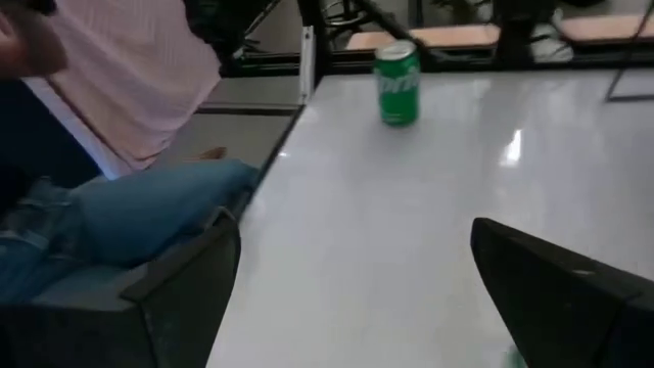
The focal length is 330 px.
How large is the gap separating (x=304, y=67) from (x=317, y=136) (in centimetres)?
17.1

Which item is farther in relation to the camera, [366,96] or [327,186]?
[366,96]

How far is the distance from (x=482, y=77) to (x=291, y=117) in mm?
367

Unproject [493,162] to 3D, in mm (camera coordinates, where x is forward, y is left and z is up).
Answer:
(467, -238, 32)

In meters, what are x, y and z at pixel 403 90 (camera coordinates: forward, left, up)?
(0.503, -0.119, 0.143)

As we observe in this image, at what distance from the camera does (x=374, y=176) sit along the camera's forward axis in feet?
1.632

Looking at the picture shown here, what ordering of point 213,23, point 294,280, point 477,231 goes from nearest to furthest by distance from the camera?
point 477,231 < point 294,280 < point 213,23

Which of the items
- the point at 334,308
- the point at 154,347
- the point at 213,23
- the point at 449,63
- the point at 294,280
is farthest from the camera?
the point at 213,23

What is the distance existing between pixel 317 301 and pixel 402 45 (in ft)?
1.256

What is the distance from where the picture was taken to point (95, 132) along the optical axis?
75.11 inches

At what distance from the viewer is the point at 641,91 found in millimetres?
501

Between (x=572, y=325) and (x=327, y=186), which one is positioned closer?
(x=572, y=325)

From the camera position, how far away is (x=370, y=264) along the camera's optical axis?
402mm

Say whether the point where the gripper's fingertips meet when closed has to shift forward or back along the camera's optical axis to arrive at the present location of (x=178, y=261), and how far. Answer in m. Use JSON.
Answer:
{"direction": "back", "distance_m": 0.034}

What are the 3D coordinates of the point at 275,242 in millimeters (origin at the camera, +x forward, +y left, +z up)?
(454, 68, -80)

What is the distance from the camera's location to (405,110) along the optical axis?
0.530 meters

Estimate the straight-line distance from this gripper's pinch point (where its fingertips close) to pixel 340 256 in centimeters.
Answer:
31.8

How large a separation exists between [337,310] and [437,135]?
0.317 meters

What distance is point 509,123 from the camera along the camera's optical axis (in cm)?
51.5

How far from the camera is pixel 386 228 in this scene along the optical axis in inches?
16.96

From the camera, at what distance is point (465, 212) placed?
0.422 metres

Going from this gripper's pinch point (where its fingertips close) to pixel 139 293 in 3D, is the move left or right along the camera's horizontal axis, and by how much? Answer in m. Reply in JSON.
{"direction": "left", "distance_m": 0.045}

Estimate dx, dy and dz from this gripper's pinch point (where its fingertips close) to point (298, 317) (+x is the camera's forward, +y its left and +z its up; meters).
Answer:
(0.267, 0.040, -0.133)

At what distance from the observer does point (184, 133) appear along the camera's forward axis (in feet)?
7.629

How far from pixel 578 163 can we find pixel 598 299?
1.549 feet

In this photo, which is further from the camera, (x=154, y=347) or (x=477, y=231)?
(x=477, y=231)

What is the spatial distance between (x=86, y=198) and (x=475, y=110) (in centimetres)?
72.6
